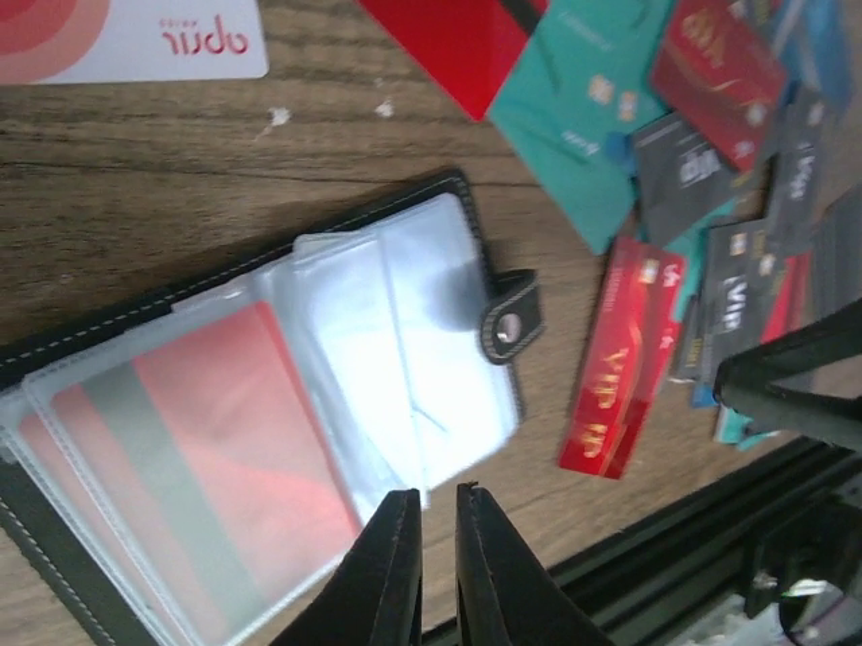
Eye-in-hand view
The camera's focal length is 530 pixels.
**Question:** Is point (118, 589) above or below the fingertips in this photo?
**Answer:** below

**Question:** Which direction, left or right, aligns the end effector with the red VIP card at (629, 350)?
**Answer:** right

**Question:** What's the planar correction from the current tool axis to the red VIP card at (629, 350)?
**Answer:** right: 9 centimetres, then down: 4 centimetres

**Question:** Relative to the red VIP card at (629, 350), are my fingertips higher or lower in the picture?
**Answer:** lower

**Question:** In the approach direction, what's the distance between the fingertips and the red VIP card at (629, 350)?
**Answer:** 15 centimetres

